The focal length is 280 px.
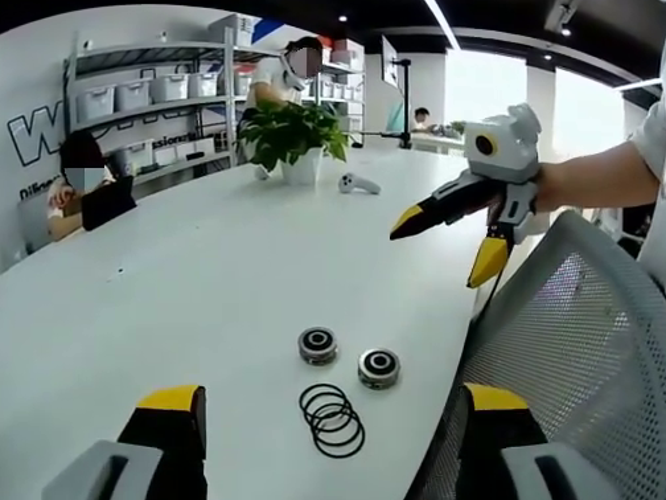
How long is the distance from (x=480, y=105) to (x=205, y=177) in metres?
5.016

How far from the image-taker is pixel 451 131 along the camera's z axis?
11.824 feet

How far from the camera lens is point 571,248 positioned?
0.702ft

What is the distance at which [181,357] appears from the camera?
0.280 meters

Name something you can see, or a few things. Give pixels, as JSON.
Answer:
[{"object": "rings", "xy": [332, 421]}]

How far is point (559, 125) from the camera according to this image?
11.237 ft

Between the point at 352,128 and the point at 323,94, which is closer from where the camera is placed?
the point at 323,94

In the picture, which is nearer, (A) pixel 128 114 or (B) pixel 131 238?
(B) pixel 131 238

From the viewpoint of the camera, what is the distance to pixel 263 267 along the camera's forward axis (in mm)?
460

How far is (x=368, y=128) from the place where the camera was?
5191 mm

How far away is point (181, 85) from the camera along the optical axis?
1778 mm

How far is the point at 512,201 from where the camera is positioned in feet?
0.755

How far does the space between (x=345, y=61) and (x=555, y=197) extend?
176.38 inches

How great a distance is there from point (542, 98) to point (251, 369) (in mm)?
5823

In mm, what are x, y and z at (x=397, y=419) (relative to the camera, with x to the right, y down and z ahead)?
(57, 154, 216)

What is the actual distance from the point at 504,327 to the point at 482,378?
69mm

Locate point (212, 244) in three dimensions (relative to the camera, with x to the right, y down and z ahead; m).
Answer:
(-0.255, -0.014, 0.551)

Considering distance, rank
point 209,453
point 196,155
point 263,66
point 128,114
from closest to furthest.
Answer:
1. point 209,453
2. point 263,66
3. point 128,114
4. point 196,155
